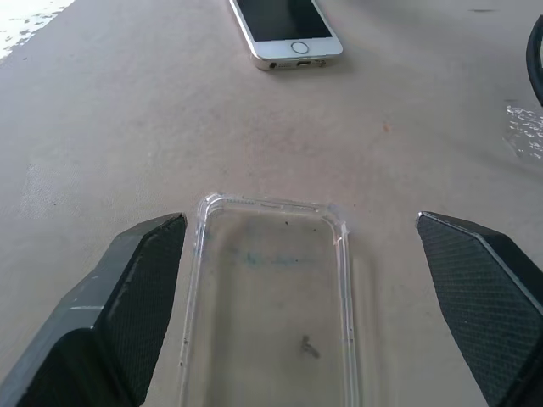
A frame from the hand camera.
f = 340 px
Question: Pick the farther one: the spot at (283, 91) or the spot at (34, 251).
Answer: the spot at (283, 91)

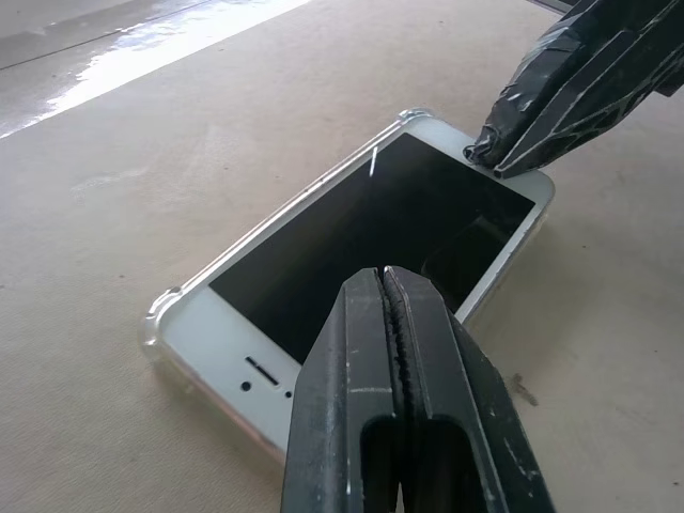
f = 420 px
Question: Pick the farther one: the spot at (394, 171) or the spot at (40, 325).
Answer: the spot at (394, 171)

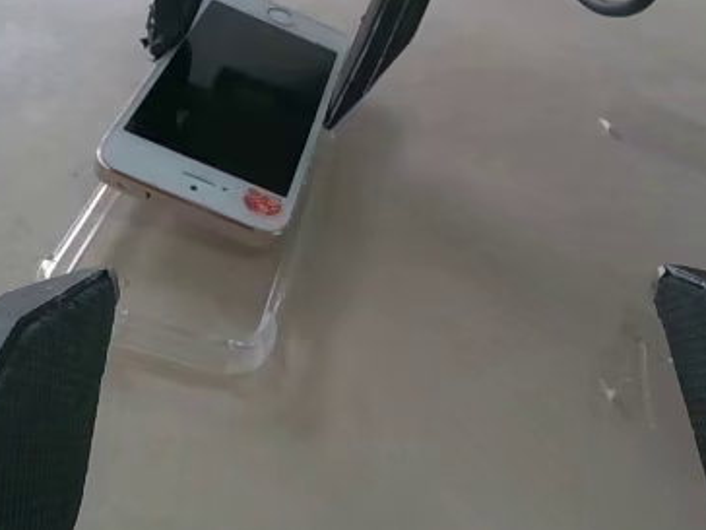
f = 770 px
Question: Pick the farther one: the spot at (45, 125) or the case @ (173, 294).
Answer: the spot at (45, 125)

